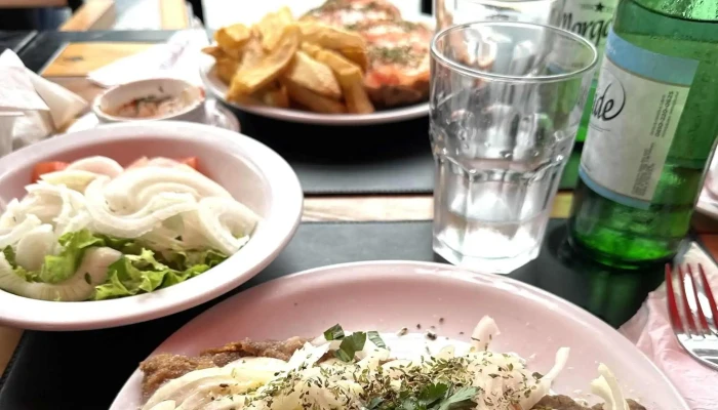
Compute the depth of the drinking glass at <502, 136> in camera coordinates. 22.1 in
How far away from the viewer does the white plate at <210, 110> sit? 27.0 in
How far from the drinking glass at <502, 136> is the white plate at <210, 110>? 8.9 in
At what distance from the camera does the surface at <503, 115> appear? 21.8 in
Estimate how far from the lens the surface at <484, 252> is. 21.8 in
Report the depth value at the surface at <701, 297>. 20.4 in
